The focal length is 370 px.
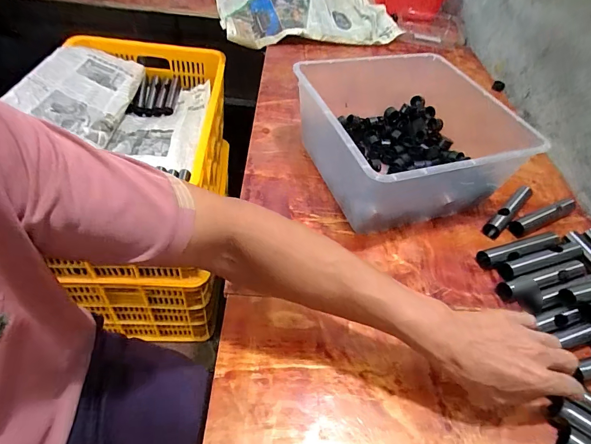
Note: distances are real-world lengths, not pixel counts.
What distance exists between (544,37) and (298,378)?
2.788 feet

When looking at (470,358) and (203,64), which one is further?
(203,64)

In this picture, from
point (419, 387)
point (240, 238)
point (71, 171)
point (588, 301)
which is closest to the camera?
point (71, 171)

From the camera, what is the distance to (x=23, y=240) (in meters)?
0.229

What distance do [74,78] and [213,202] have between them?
2.633 feet

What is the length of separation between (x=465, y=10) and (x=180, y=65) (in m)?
0.869

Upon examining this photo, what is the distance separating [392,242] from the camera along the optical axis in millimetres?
564

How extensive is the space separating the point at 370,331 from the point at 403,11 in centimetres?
114.7

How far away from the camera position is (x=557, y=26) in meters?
0.742

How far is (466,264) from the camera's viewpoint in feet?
1.786

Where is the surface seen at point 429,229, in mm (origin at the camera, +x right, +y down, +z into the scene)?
(213, 12, 586)

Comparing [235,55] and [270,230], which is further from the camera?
[235,55]

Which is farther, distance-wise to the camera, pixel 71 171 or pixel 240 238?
pixel 240 238

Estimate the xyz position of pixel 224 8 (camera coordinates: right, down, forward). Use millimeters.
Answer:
(-222, -666, 1149)

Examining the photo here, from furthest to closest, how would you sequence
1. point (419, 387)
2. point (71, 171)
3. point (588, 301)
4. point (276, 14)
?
point (276, 14) > point (588, 301) > point (419, 387) > point (71, 171)

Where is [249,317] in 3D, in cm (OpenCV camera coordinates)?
(-5.7, 11.8, 45.7)

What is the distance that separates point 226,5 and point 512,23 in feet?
2.639

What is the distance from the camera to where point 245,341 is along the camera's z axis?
43.8cm

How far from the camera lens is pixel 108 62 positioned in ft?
3.157

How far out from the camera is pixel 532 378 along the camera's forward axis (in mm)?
342

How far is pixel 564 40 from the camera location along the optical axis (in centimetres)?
72.6

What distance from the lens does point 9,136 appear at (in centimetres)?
20.8

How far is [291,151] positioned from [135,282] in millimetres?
482
